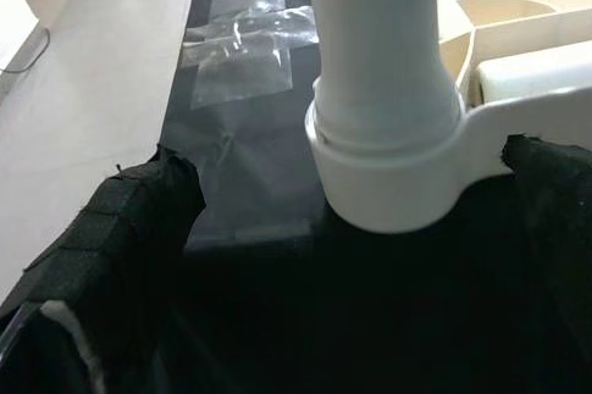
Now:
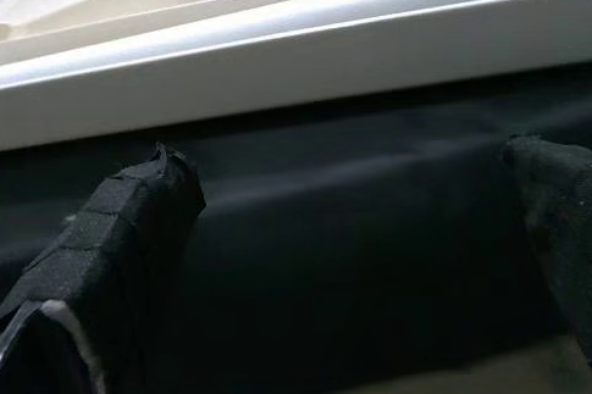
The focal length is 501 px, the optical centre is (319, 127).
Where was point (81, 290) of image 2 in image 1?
on the gripper
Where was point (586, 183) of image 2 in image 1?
on the gripper
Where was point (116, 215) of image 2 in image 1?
on the gripper
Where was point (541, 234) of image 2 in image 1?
on the gripper
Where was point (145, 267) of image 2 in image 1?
on the gripper
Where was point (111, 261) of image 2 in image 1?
on the gripper
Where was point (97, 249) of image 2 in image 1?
on the gripper
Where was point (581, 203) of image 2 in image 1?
on the gripper
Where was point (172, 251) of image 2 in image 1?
on the gripper
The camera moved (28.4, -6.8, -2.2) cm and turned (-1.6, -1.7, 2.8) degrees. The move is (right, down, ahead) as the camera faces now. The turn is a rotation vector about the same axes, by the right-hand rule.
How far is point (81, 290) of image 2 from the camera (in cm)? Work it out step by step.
Same point in image 1: it moves with the camera, so can't triangulate
Depth ≈ 6.0 cm
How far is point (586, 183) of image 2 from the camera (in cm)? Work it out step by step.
Same point in image 1: it moves with the camera, so can't triangulate
Depth ≈ 7.7 cm
